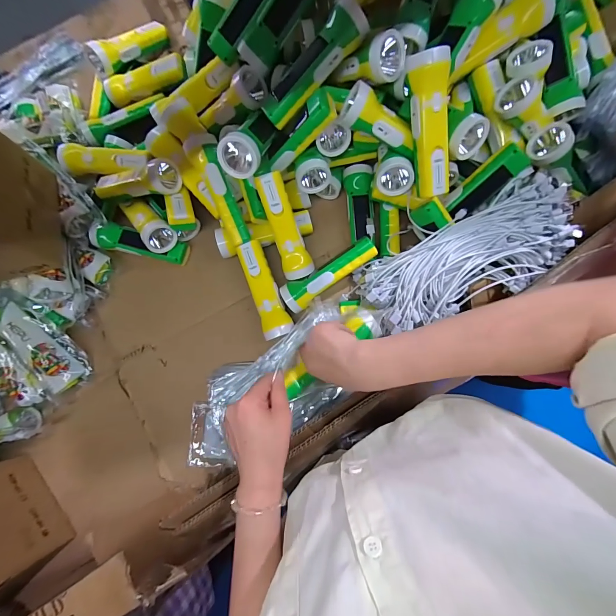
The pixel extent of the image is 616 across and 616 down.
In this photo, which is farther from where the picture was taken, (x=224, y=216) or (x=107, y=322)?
(x=107, y=322)

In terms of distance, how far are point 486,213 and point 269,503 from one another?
0.451m

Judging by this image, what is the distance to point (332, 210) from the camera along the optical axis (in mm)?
579

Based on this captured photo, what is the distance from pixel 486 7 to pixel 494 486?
0.527 meters

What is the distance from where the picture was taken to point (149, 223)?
0.516 metres

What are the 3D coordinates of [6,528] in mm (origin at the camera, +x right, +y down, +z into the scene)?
(-414, 305, 430)

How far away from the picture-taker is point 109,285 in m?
0.574

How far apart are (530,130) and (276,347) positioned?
0.494m

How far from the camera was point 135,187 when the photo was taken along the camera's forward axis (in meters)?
0.520

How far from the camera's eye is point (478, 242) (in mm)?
409

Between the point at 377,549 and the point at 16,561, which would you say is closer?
the point at 377,549

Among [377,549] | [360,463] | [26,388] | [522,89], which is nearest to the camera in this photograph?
[377,549]

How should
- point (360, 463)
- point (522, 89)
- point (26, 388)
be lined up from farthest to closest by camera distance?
point (26, 388)
point (522, 89)
point (360, 463)

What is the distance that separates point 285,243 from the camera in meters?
0.504

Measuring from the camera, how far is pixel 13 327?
516 millimetres

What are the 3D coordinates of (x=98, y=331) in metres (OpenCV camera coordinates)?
(-0.385, 0.044, 0.582)

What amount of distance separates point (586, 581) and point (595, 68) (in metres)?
0.734

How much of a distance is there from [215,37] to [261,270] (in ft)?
1.080

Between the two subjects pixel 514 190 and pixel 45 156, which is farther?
pixel 45 156

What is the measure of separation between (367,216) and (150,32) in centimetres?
53.9

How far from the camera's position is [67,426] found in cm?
56.9

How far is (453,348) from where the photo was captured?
0.269m

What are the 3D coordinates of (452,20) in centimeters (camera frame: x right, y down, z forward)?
(18.5, -36.4, 40.2)
